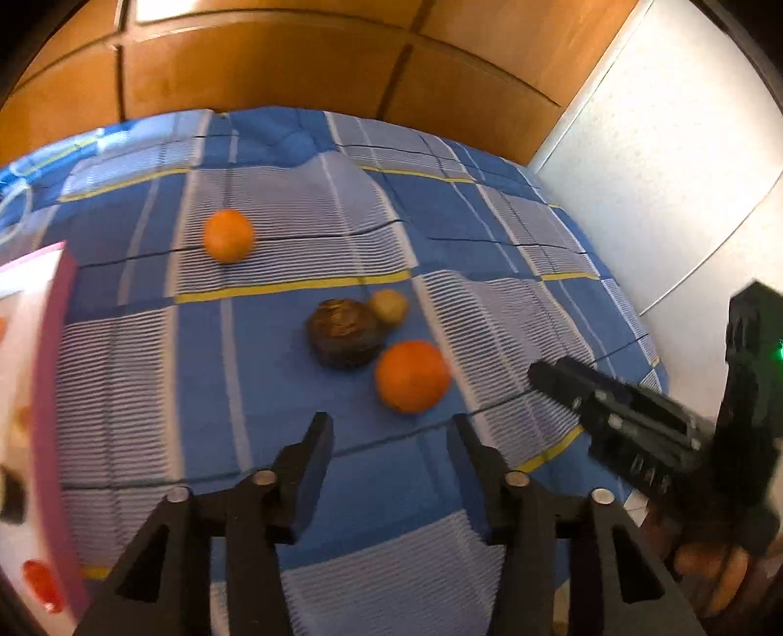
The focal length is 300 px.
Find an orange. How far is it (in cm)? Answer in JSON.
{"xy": [411, 372], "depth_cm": 14.6}
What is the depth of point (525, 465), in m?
0.17
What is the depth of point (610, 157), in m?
0.38
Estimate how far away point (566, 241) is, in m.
0.37
